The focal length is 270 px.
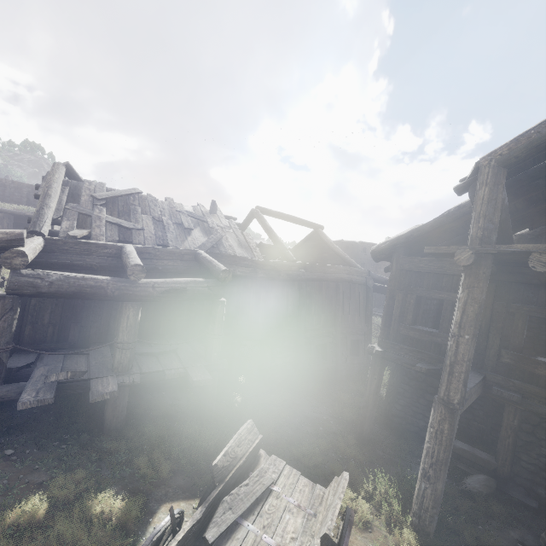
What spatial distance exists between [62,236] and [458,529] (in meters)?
12.4

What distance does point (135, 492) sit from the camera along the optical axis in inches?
189

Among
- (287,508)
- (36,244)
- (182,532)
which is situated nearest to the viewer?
(182,532)

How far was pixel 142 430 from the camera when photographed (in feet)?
21.7

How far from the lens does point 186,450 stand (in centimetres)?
583

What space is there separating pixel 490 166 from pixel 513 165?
15.9 inches

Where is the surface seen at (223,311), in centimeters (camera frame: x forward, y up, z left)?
(793, -113, 142)

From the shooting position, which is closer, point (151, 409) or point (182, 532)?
point (182, 532)

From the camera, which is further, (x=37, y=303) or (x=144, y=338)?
(x=144, y=338)

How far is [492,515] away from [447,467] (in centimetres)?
348

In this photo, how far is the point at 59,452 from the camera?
17.2ft

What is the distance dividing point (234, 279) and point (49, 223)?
6005 mm

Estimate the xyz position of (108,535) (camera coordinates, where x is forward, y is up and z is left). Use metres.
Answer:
(3.83, -3.68, 2.30)

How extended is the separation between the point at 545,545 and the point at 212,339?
824 centimetres

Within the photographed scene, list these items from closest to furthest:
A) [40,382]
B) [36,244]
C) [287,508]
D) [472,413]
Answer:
[287,508], [40,382], [36,244], [472,413]

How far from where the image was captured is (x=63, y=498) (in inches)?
169

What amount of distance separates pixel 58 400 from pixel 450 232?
1196cm

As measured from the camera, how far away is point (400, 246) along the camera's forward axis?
27.5ft

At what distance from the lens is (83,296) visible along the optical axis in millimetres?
6066

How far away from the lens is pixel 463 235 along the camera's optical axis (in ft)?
28.5

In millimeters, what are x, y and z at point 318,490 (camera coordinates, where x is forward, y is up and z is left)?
(4852, -3874, -811)

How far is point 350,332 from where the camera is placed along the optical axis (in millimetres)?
14203

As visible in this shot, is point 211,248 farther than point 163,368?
Yes
